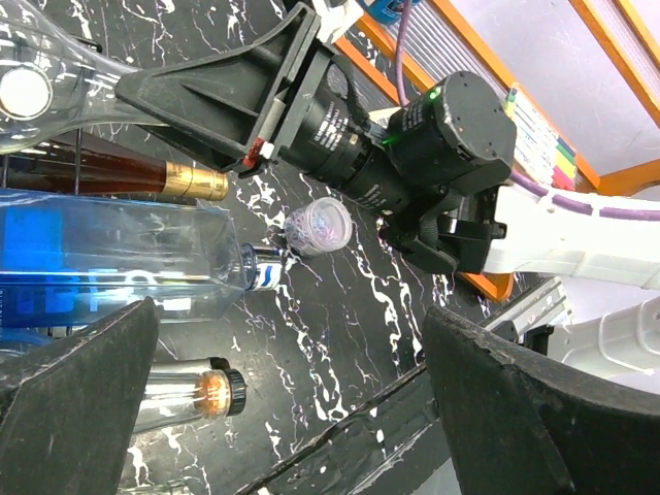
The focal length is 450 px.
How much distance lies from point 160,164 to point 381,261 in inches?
12.73

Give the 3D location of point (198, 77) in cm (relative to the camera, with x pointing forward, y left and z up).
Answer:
(25.3, 7.6, 9.8)

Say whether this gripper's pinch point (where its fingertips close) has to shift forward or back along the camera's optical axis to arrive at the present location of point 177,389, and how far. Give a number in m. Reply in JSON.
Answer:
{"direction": "forward", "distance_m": 0.109}

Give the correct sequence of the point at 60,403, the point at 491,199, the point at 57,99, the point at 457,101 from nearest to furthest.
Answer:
the point at 60,403, the point at 57,99, the point at 457,101, the point at 491,199

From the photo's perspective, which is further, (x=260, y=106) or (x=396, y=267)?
(x=396, y=267)

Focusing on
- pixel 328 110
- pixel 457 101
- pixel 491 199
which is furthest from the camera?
pixel 491 199

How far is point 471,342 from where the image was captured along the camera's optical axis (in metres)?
0.110

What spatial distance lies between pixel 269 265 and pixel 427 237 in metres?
0.119

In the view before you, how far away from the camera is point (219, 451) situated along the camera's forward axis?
419 millimetres

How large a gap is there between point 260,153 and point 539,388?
0.217m

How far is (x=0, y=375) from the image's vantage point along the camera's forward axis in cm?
7.6

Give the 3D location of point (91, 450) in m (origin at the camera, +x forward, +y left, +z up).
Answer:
(0.097, 0.055, -0.046)

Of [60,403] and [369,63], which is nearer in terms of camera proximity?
[60,403]

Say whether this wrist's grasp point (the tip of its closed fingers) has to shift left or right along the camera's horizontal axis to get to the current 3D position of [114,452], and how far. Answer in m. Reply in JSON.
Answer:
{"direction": "left", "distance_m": 0.041}

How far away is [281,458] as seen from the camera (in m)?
0.458

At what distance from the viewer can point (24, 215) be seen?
0.717 feet

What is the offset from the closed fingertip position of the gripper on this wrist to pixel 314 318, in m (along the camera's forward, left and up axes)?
(0.370, 0.005, -0.063)

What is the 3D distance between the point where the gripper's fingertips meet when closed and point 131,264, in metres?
0.132

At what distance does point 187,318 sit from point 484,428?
222 millimetres

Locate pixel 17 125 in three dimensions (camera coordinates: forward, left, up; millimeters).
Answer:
(218, 163, 64)

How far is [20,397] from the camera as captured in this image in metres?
0.070

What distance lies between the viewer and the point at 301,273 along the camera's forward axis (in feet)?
1.711

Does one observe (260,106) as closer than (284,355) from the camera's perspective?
Yes

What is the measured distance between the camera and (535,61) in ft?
2.590

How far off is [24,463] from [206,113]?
0.713 feet

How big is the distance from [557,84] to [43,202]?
80.6 centimetres

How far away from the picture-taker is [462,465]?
0.114m
